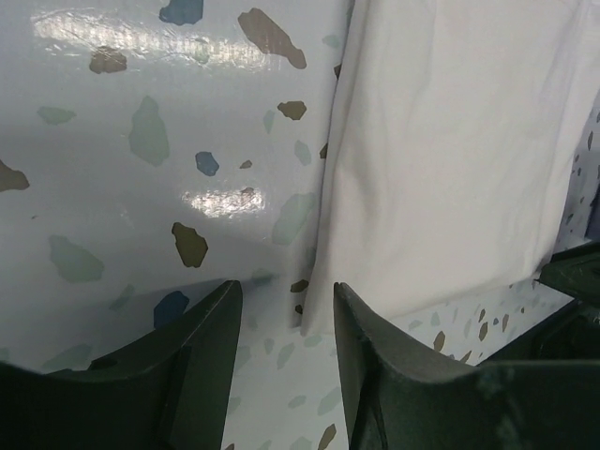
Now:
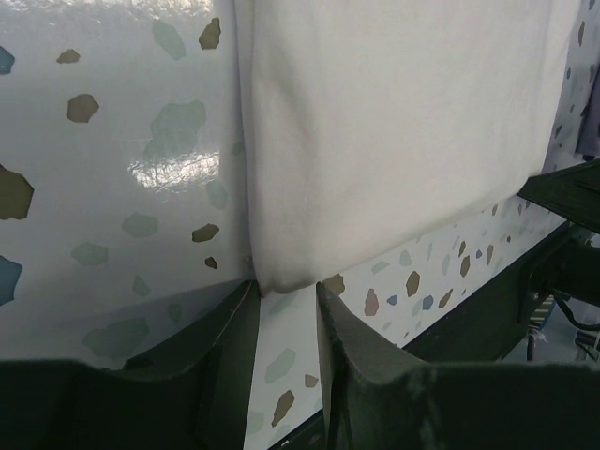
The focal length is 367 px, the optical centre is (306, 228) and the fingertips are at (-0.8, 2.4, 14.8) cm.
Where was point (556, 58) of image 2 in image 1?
[562, 169]
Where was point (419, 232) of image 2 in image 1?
[448, 297]
